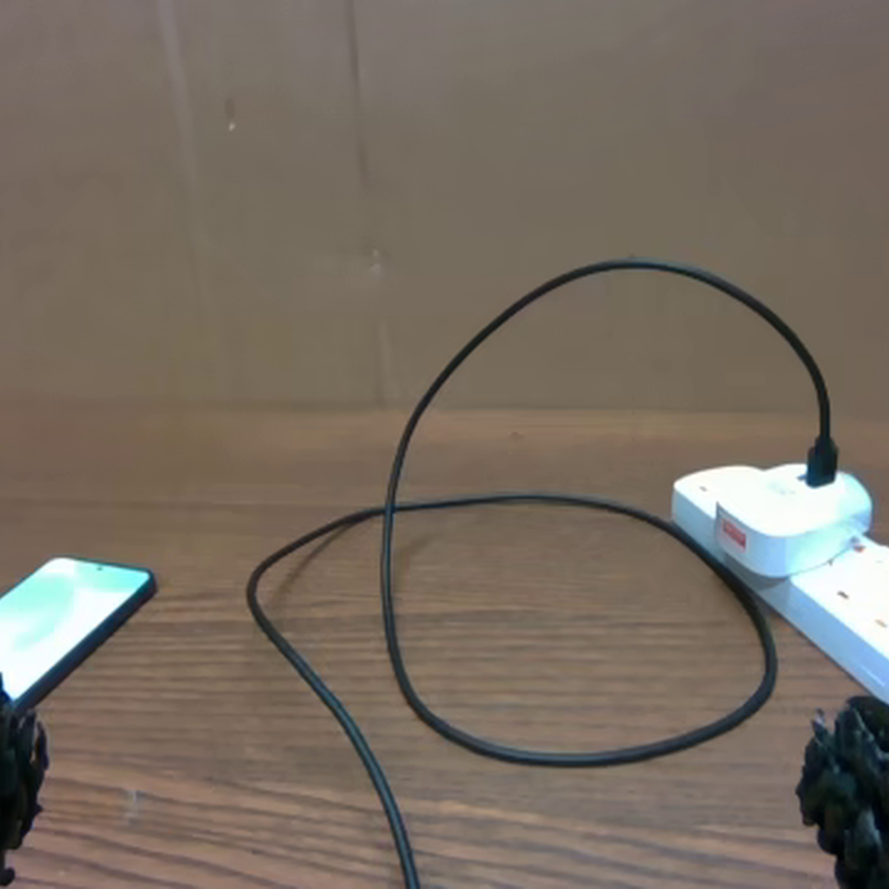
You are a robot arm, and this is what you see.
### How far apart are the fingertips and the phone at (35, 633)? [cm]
37cm

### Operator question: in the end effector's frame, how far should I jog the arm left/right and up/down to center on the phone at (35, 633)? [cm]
left by 21cm; down by 18cm

